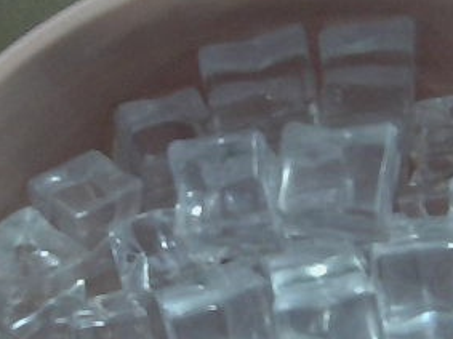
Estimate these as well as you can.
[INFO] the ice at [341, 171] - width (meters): 0.026
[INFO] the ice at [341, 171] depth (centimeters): 16.3
